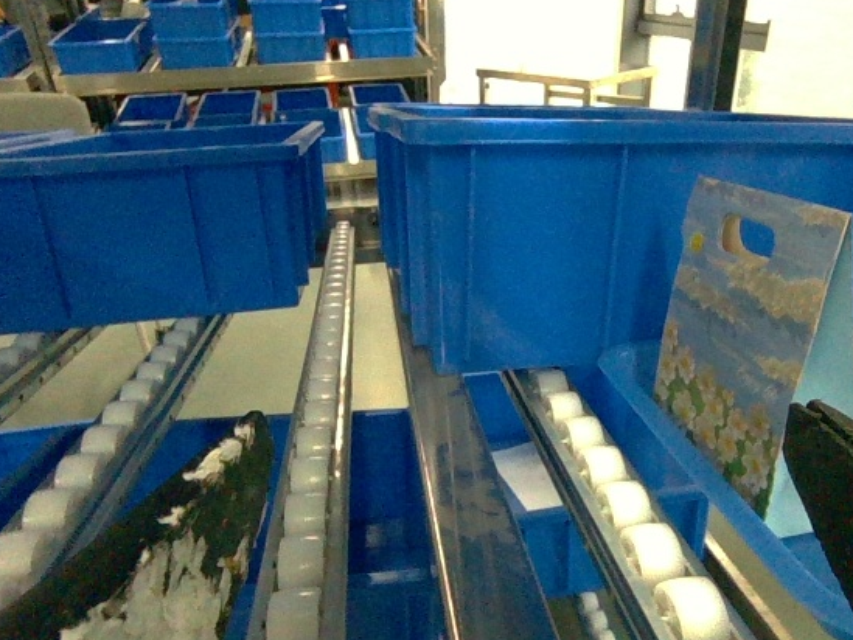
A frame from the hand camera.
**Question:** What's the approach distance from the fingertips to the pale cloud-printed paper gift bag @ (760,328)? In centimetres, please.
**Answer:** 16.5 centimetres

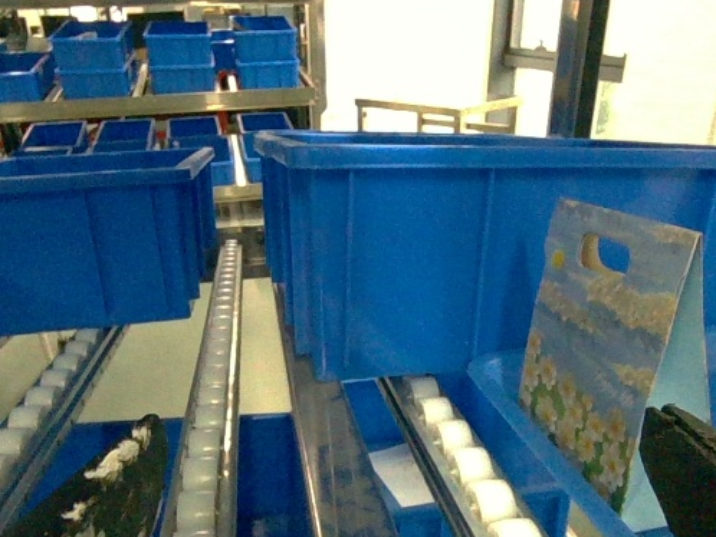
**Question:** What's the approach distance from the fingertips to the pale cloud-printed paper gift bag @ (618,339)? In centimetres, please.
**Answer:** 16.4 centimetres

